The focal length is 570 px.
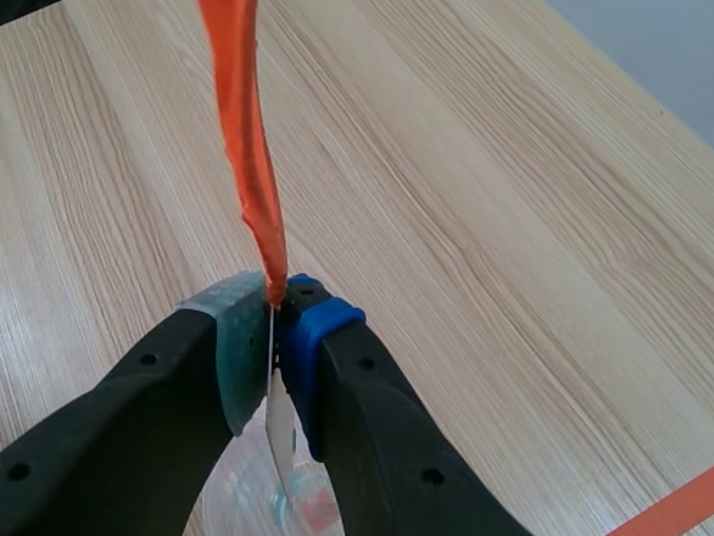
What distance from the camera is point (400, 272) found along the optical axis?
1.371 feet

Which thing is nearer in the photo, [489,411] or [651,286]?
[489,411]

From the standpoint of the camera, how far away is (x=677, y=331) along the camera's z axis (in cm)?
38.7

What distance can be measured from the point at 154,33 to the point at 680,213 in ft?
1.625

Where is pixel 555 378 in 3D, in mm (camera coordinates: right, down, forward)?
(131, 73, 376)

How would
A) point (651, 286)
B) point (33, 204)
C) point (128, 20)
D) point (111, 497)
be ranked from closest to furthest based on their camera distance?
1. point (111, 497)
2. point (651, 286)
3. point (33, 204)
4. point (128, 20)

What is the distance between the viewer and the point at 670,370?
0.375m

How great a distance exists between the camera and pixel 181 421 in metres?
0.089

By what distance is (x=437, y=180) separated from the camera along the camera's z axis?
0.453 m

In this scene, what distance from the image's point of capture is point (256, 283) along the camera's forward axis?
11.7 cm

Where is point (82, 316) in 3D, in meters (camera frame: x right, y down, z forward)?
(-0.208, 0.037, 0.414)

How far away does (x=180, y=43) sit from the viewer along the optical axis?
53.9cm

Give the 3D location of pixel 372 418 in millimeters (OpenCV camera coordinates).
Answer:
(2, 20, 76)

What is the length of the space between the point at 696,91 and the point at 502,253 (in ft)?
2.093

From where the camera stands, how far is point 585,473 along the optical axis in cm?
34.8

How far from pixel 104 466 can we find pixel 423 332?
336 mm

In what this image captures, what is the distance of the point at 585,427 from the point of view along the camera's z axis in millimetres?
361

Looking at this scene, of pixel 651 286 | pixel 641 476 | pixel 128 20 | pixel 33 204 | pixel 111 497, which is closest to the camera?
pixel 111 497

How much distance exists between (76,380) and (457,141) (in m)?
0.347

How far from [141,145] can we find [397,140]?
222 mm

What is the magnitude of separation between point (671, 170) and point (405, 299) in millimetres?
234

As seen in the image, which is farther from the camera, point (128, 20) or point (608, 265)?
point (128, 20)

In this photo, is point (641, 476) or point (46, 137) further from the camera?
point (46, 137)
